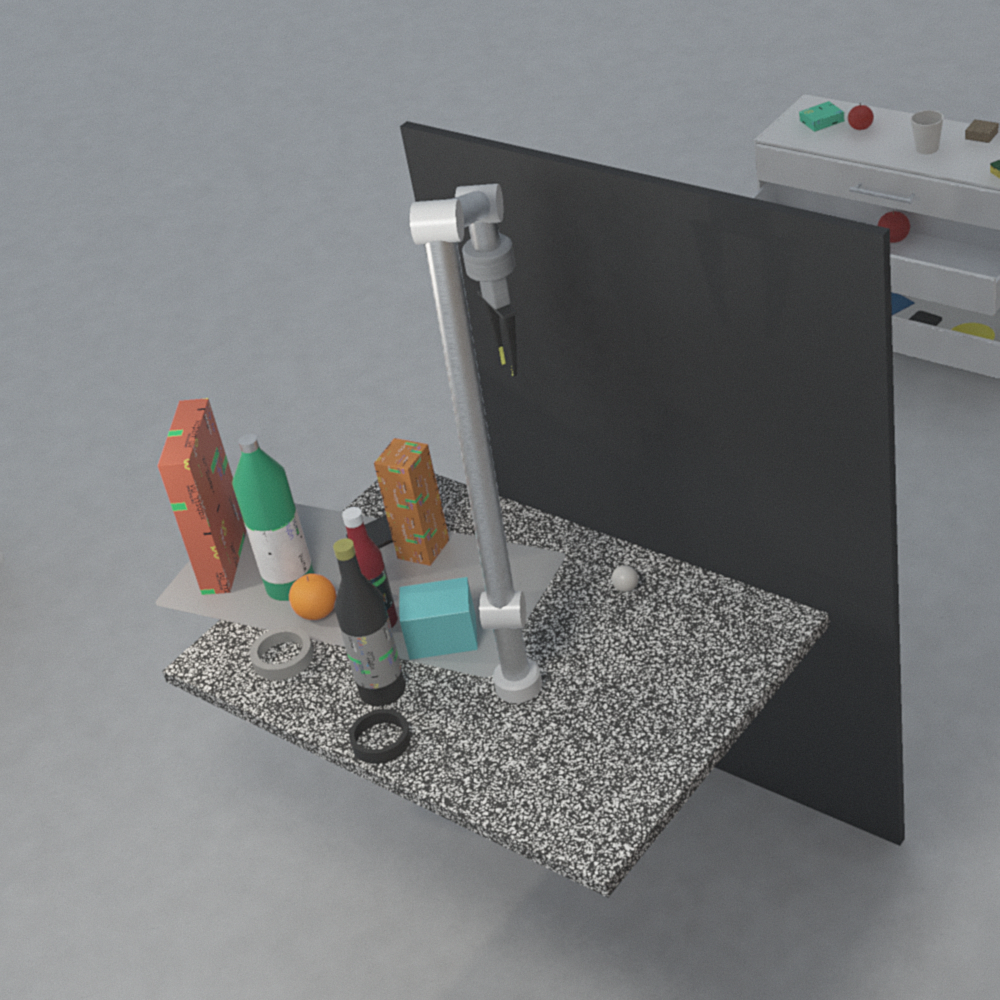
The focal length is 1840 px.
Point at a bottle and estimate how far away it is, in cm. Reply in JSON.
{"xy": [366, 632], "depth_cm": 277.9}
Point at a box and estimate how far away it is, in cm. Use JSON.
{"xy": [438, 618], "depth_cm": 289.4}
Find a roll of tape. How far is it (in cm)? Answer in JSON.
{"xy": [386, 751], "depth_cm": 276.6}
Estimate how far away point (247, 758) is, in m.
3.891
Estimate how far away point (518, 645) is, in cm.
278.3
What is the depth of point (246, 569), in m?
3.190
